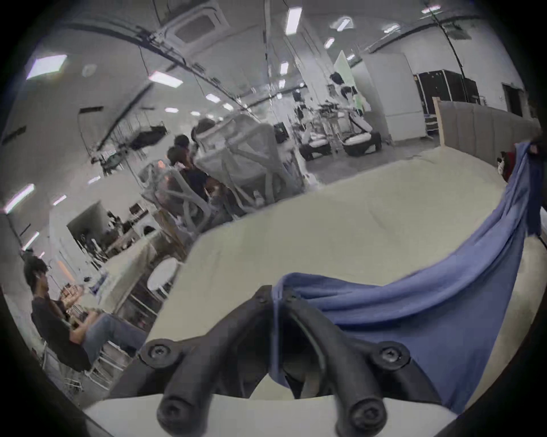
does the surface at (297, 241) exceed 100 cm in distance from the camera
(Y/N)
N
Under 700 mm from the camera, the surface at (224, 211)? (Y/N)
N
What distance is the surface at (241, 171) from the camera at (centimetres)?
93.5 cm
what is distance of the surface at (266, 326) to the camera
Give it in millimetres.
84 mm
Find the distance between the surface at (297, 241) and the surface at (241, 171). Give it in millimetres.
564 mm
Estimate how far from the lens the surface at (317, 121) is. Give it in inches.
121.2 in
